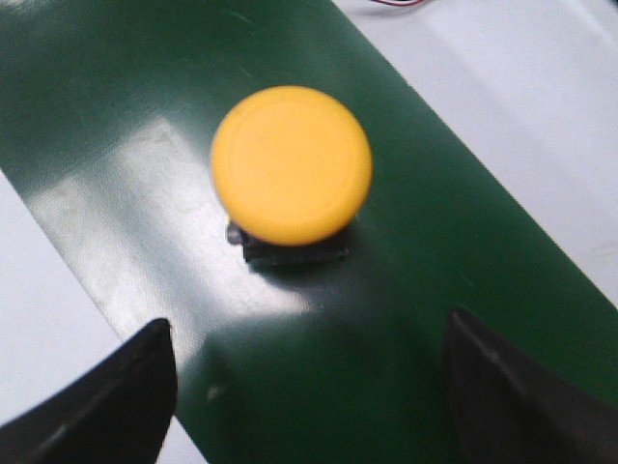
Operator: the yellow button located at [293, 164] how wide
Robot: 3.7 cm
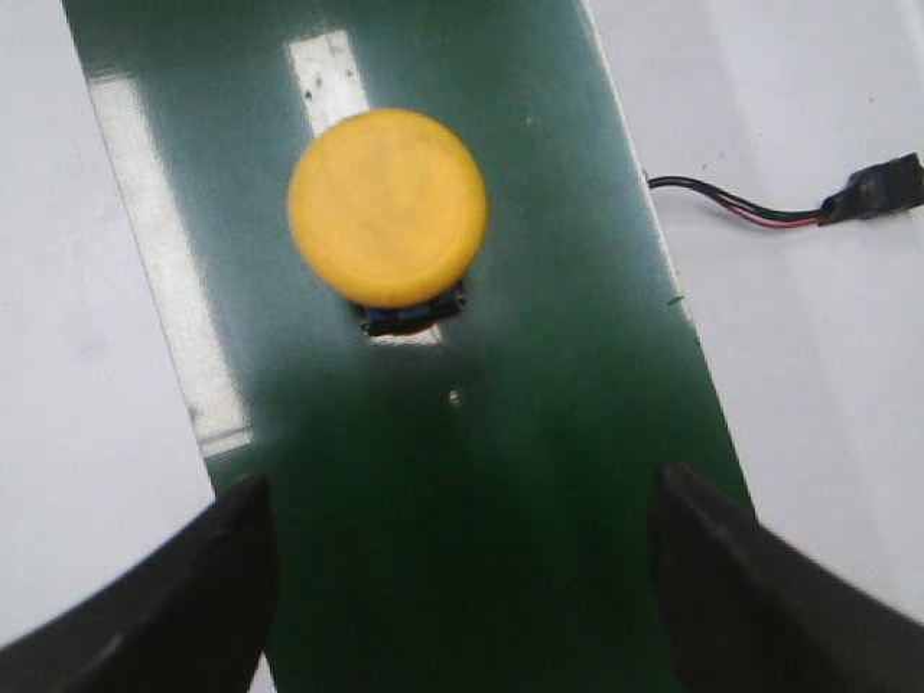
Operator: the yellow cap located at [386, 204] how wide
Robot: 3.9 cm
